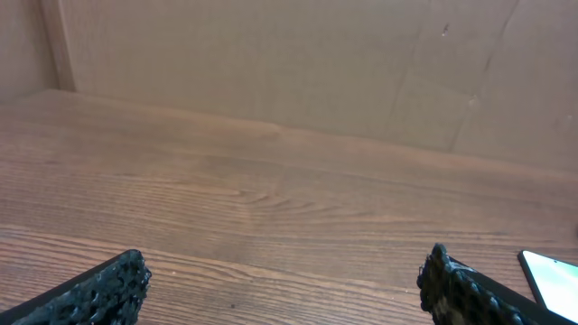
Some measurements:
**In 3D, how far are the fingertips from the phone? [mm] Tell me briefly.**
Right now, the phone is 398 millimetres from the gripper tips.

